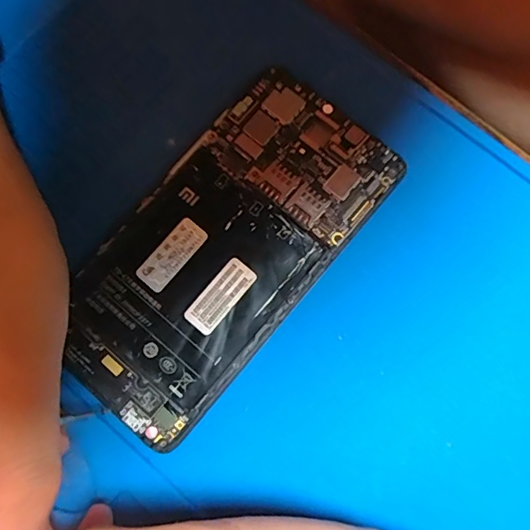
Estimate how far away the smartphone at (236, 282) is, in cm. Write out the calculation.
Edges: (339, 109), (95, 397)
Actual span across the line of sight ≈ 14.8 cm
Span in pixels = sqrt((339 - 95)^2 + (397 - 109)^2) = 377 px
Focal length ≈ 490 px
Distance from the camera = focal length * actual span / span in pixels = 490 * 14.8 / 377 = 19.2 cm
